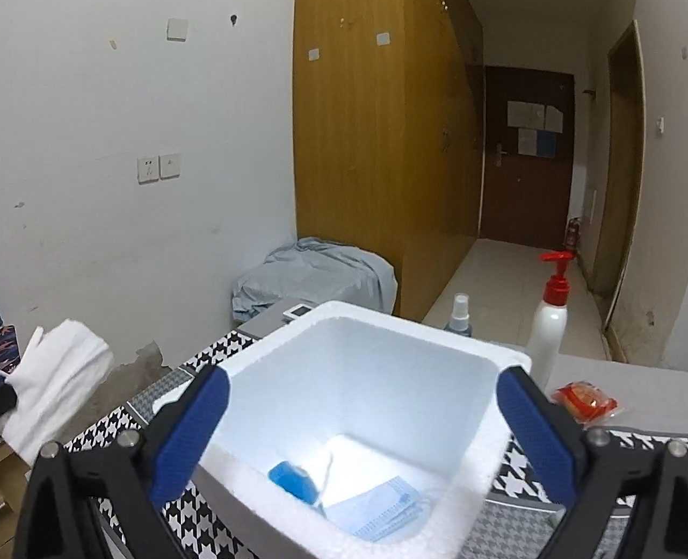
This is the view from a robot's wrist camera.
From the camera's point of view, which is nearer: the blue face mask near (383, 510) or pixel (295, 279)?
It's the blue face mask near (383, 510).

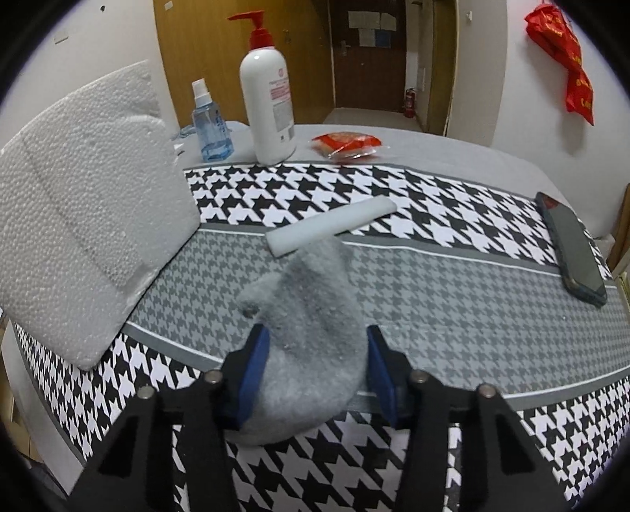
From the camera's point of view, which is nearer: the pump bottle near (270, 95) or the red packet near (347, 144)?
It's the pump bottle.

